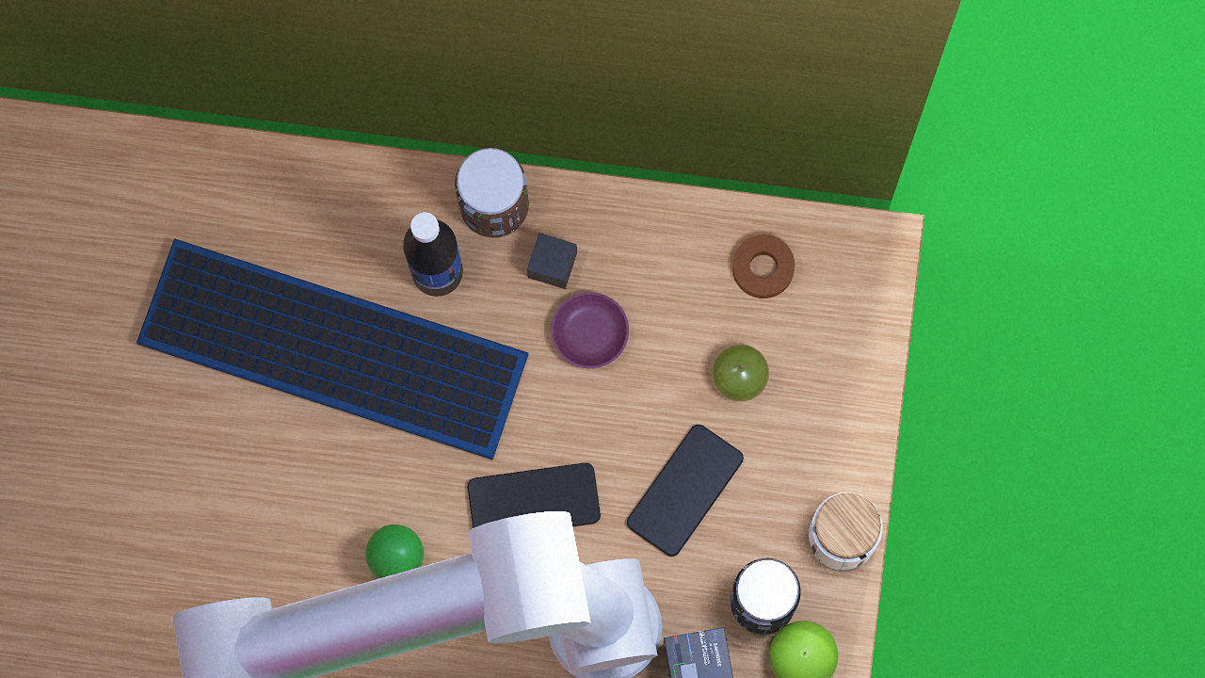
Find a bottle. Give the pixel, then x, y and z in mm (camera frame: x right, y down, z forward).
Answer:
(432, 255), at (-188, -92, 3477)

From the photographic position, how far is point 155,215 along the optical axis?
12.009 feet

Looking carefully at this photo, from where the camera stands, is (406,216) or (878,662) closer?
(406,216)

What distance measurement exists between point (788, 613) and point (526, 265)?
0.524 meters

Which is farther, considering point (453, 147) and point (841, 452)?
point (453, 147)

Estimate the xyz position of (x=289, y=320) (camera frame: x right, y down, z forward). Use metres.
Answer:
(-0.361, -0.021, 3.620)

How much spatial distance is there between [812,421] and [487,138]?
113.7cm

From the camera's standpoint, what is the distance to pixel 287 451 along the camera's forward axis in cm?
360.5

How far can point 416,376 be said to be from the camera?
3.603m

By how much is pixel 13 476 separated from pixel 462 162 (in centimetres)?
63.2

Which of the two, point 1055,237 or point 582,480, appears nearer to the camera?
point 582,480

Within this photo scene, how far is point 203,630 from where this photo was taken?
3065 mm

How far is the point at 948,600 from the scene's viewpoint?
14.816ft

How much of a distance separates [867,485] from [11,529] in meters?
0.981

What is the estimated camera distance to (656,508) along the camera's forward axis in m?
3.580

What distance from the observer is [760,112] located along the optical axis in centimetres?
425.4

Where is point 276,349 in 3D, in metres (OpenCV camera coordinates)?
(-0.376, 0.012, 3.611)

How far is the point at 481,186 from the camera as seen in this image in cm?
353.8

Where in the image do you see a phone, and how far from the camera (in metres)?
(684, 490), 3.584 metres
